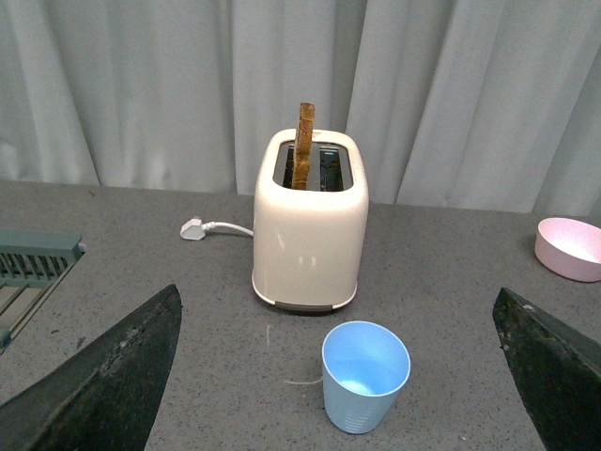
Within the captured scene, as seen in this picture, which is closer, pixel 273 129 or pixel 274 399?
pixel 274 399

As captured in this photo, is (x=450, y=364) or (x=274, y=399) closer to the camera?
(x=274, y=399)

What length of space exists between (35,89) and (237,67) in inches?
13.51

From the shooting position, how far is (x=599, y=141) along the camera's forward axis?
0.640 meters

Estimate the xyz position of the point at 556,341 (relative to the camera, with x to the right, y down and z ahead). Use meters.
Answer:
(0.054, 0.023, 0.078)

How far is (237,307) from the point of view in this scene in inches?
18.67

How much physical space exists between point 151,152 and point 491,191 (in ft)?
2.099

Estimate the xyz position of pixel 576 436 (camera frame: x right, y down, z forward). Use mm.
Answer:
(55, 41, 74)

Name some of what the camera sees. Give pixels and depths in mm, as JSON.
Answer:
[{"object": "grey rack", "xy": [28, 272], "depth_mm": 575}]

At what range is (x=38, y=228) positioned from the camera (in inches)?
23.57

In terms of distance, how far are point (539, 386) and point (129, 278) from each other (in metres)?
0.514

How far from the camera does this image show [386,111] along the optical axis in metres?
0.625

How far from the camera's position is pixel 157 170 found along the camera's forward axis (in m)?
0.718

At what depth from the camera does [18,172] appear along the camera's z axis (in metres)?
0.723

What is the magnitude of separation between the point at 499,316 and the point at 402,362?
25.8 centimetres

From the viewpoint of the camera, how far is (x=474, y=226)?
2.194 feet

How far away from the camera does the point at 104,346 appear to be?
7.4 centimetres

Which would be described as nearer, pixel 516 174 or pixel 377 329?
pixel 377 329
